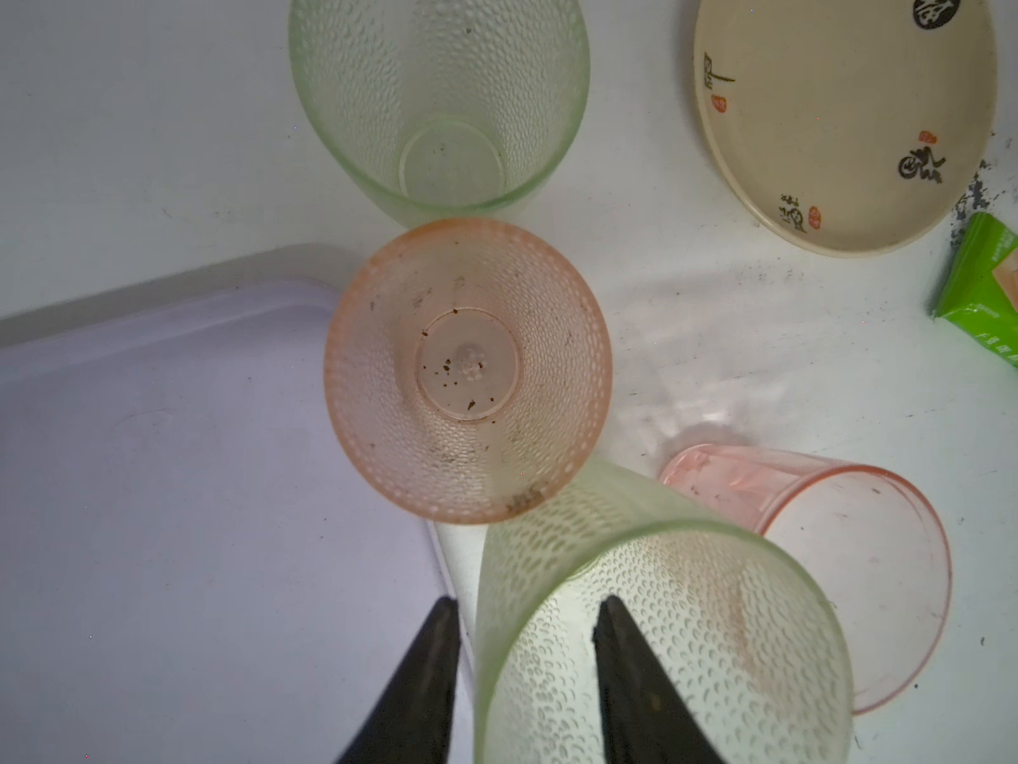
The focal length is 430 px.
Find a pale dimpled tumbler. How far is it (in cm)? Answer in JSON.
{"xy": [467, 346], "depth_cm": 18.5}
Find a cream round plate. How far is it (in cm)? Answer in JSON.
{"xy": [849, 93], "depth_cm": 20.5}
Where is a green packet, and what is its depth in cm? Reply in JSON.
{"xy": [1010, 298], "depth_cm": 20.7}
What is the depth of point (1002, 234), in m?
0.209
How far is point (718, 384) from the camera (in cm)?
20.5
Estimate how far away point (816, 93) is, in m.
0.202
